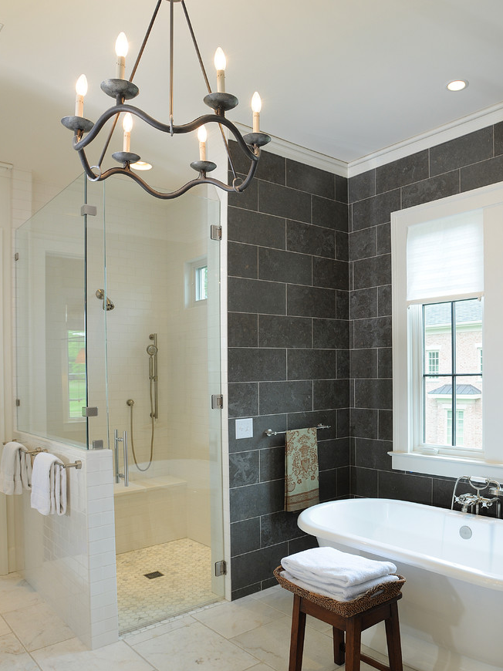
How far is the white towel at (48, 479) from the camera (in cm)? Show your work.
Opposite edges: (47, 452), (47, 515)
Actual span: about 34.3 cm
Apparent span = 515 - 452 = 63 px
Focal length: about 540 px
Distance = focal length * actual span / apparent span = 540 * 34.3 / 63 = 294.0 cm
